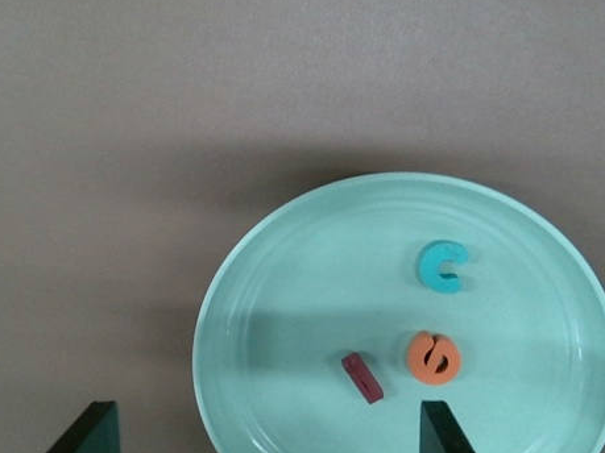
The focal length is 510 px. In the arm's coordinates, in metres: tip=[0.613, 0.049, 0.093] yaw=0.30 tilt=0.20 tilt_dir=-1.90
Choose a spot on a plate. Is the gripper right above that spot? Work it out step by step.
Plate: at (273, 293)
Going straight down, the gripper lands at: (305, 297)
Offset right in the picture ~ -0.016 m
Offset up in the picture ~ 0.003 m
Picture right, in the arm's axes = (cos(yaw), sin(yaw)) = (cos(0.30), sin(0.30)) = (0.955, 0.296)
Picture up, in the arm's axes = (-sin(yaw), cos(yaw)) = (-0.296, 0.955)
Move = offset right * picture right + offset up * picture up = -0.016 * (0.955, 0.296) + 0.003 * (-0.296, 0.955) = (-0.016, -0.002) m
Target = tip + move = (0.613, 0.049) + (-0.016, -0.002) = (0.597, 0.047) m
Length of the move = sqrt((-0.016)**2 + (-0.002)**2) = 0.016 m
Lined up (within 0.02 m)? 0.016 < 0.02, so yes
